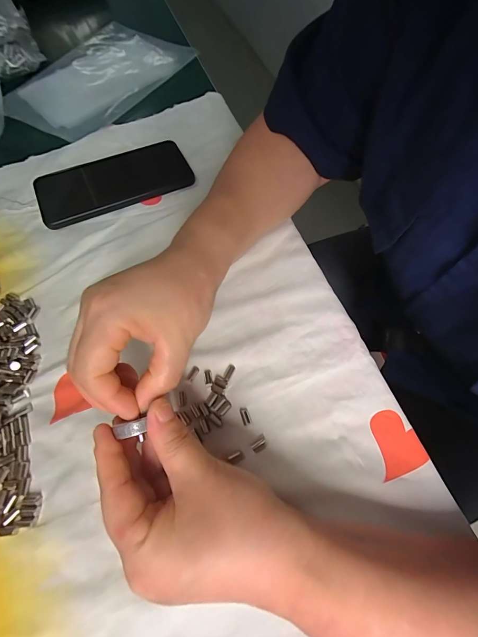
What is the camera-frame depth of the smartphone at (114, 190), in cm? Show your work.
Edges: (38, 207), (186, 159)
Actual span parallel to the image plane ~ 17.7 cm
Apparent span = sqrt((186 - 38)**2 + (207 - 159)**2) = 156 px
Focal length ~ 320 px
Depth = focal length * actual span / apparent span = 320 * 17.7 / 156 = 36.3 cm
